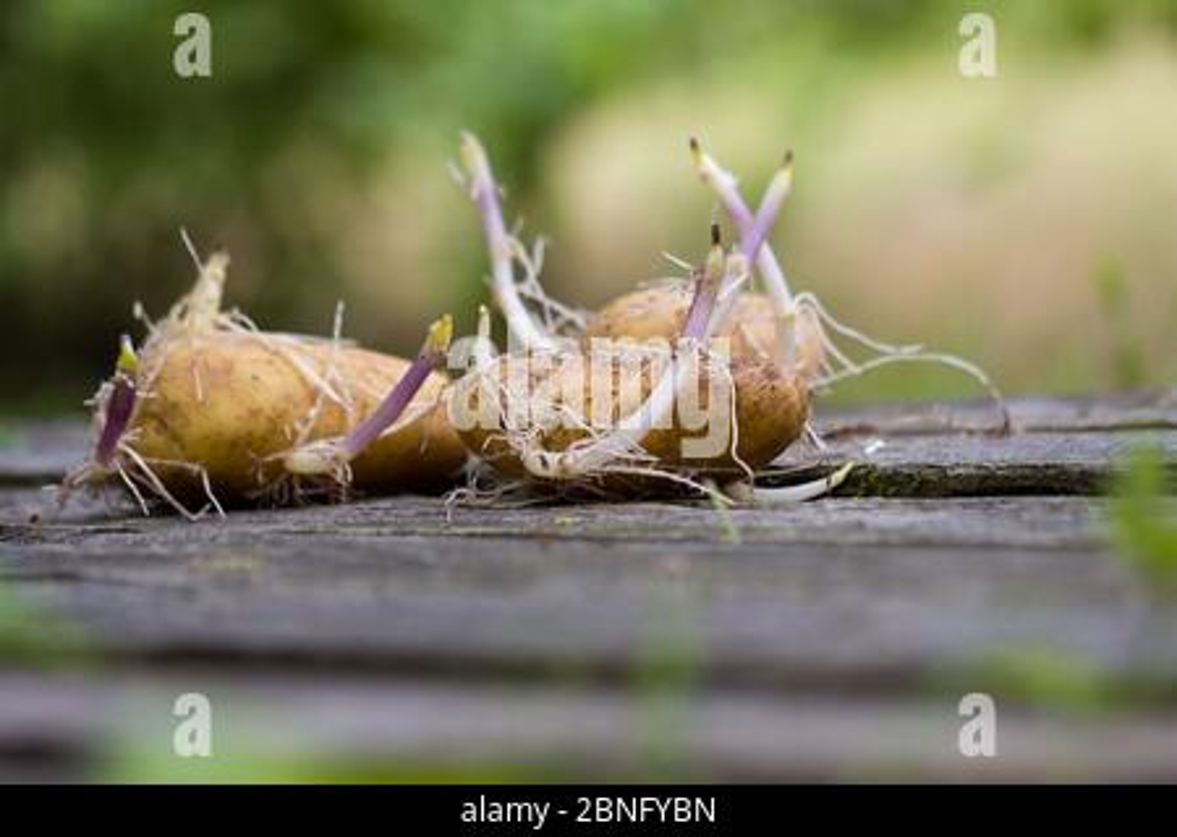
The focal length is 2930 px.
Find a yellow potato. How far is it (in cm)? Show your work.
Location: (623, 393)
Endpoints: (451, 404), (806, 414)
Size in the image = √((806 − 451)² + (414 − 404)²) = 355 px
Real size ≈ 6.9 cm
Distance = focal length × real size ÷ size in the image = 2930 × 6.9 ÷ 355 = 56.9 cm
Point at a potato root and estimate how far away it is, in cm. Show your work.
Location: (257, 411)
Endpoints: (100, 401), (445, 422)
Size in the image = √((445 − 100)² + (422 − 401)²) = 346 px
Real size ≈ 7.1 cm
Distance = focal length × real size ÷ size in the image = 2930 × 7.1 ÷ 346 = 60.1 cm
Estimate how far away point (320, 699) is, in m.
0.408
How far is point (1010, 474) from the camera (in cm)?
54.7
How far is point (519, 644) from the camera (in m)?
0.418
